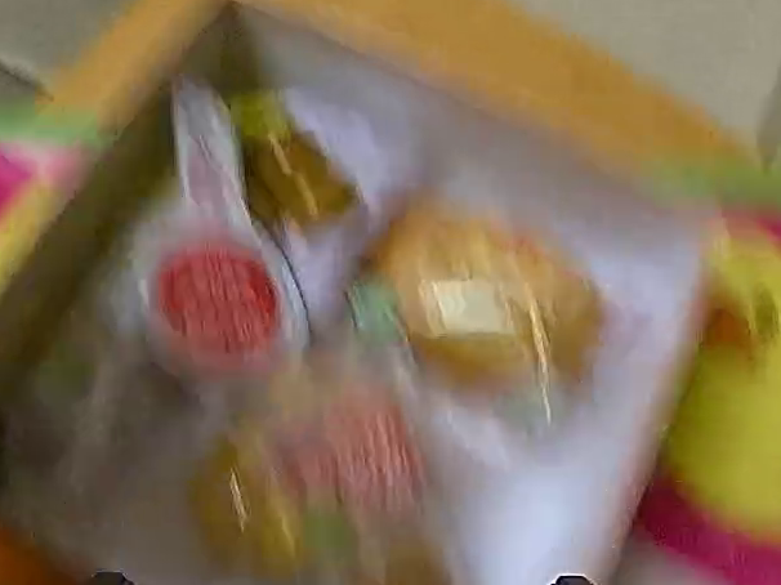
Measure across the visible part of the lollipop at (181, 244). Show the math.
Real size ≈ 4.4 cm
Edges: (133, 264), (253, 216)
Size in pixels = √((253 − 133)² + (264 − 216)²) = 129 px
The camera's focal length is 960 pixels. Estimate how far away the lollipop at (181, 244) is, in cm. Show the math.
Depth = focal length × real size ÷ size in pixels = 960 × 4.4 ÷ 129 = 32.7 cm
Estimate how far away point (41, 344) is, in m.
0.305
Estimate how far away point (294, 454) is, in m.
0.307
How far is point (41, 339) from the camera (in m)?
0.305
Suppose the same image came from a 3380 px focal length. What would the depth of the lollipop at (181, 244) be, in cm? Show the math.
Depth = focal length × real size ÷ size in pixels = 3380 × 4.4 ÷ 129 = 115.3 cm
